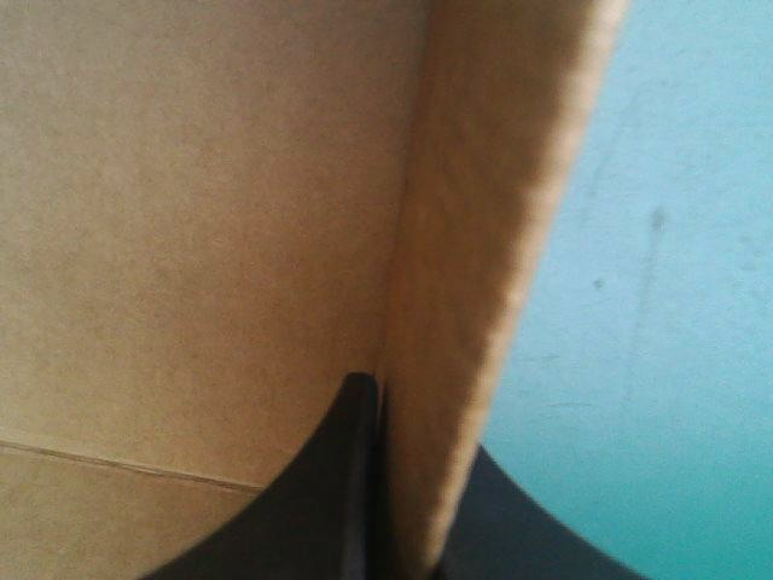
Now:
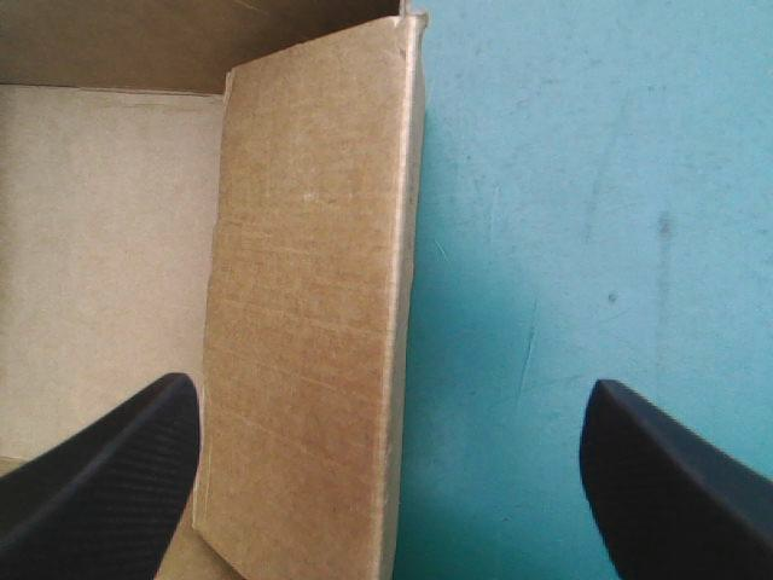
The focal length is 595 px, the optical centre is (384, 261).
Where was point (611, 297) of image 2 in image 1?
[597, 284]
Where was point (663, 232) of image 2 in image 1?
[654, 226]
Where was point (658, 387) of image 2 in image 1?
[628, 375]
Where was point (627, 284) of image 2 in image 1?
[614, 272]
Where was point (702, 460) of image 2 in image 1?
on the gripper
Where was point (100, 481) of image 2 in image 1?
on the gripper
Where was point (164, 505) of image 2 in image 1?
on the gripper
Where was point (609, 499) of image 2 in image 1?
on the gripper
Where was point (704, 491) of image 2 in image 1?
on the gripper
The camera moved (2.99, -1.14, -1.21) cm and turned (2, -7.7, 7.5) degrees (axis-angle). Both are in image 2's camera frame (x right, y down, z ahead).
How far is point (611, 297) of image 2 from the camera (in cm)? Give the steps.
In image 1: (597, 284)
Lens distortion: small
Corrected for the turn = (597, 284) rotated by (-2, 7.7, -7.5) degrees = (695, 272)
Shift in x = 695 − 611 = 84 px
Pixels from centre = 695 − 384 = 311 px
Depth = (focal length × move right − pixels from centre × move ahead) ÷ shift = (595 × 2.99 − 311 × (-1.21)) ÷ 84 = (1779.05 − (-376.31)) ÷ 84 = 2155.36 ÷ 84 = 25.7 cm
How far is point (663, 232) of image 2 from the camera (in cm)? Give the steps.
In image 1: (654, 226)
Lens distortion: small
Corrected for the turn = (654, 226) rotated by (-2, 7.7, -7.5) degrees = (750, 202)
Shift in x = 750 − 663 = 87 px
Pixels from centre = 750 − 384 = 366 px
Depth = (focal length × move right − pixels from centre × move ahead) ÷ shift = (595 × 2.99 − 366 × (-1.21)) ÷ 87 = (1779.05 − (-442.86)) ÷ 87 = 2221.91 ÷ 87 = 25.5 cm
